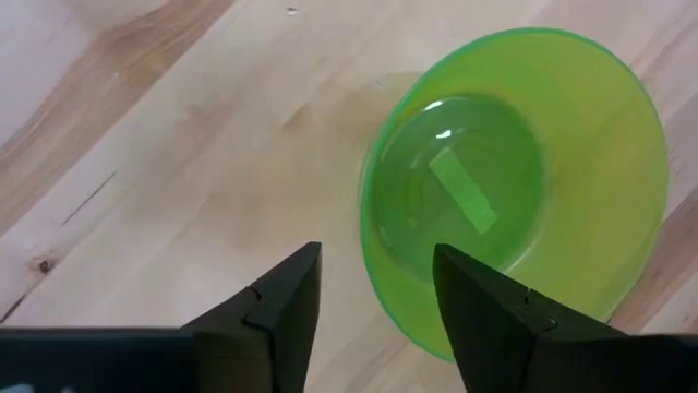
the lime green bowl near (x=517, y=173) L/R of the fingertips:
right
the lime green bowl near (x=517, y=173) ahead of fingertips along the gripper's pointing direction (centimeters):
6.8
